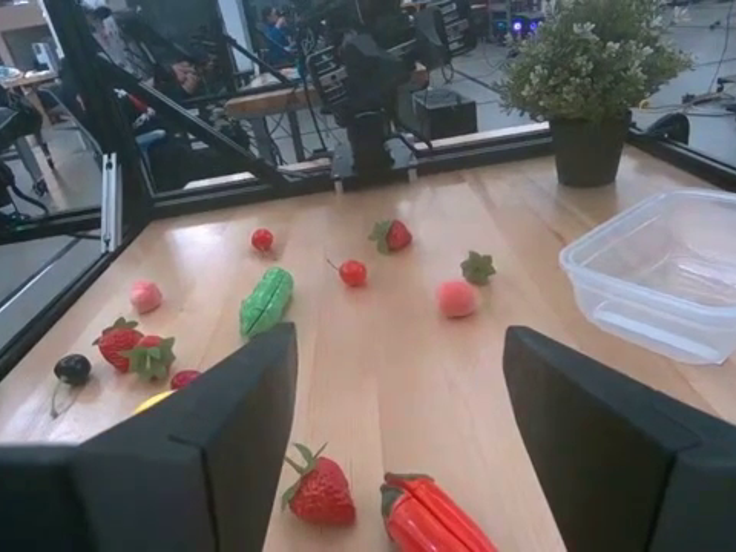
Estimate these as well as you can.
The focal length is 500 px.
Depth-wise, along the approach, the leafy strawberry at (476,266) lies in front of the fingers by three hundred ten millimetres.
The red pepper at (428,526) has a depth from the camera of two hundred fifteen millimetres.
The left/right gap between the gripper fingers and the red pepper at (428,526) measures twenty-two millimetres right.
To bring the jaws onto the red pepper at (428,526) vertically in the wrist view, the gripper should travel one hundred twenty-three millimetres down.
